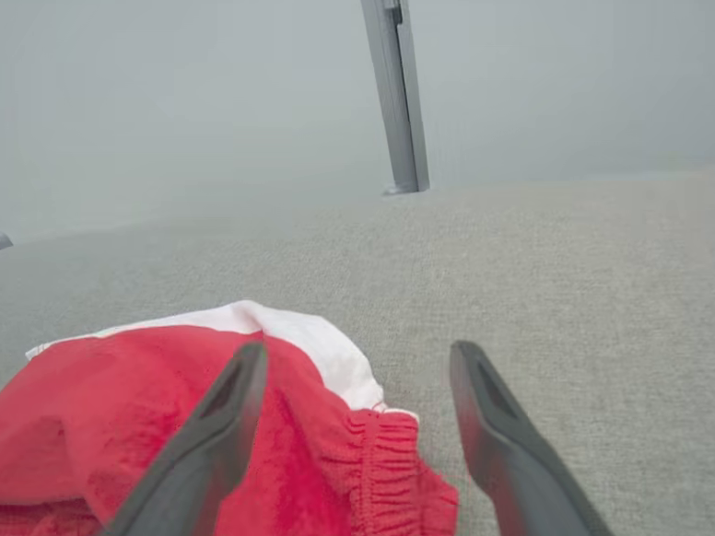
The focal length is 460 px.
Q1. please estimate depth for the surface at [22, 167]
I need it in metres.
A1. 0.926 m.

Q2. Tell me how far into the scene the surface at [492, 390] sits, measured from the camera. I need it in metres.
A2. 0.087 m.

Q3. Need depth of the surface at [70, 287] from the camera. I need it in metres.
A3. 0.404 m.

Q4. Camera distance of the surface at [625, 65] in metres?
A4. 0.576 m.

Q5. How far is the surface at [508, 98] from me, looking through this camera in metres?
A5. 0.632 m.

Q6. What's the camera depth reading for the surface at [50, 2] in metres?
A6. 0.721 m.

Q7. Let me check the distance from the surface at [70, 287] to the surface at [492, 390]. I need it in metres.
A7. 0.427 m.

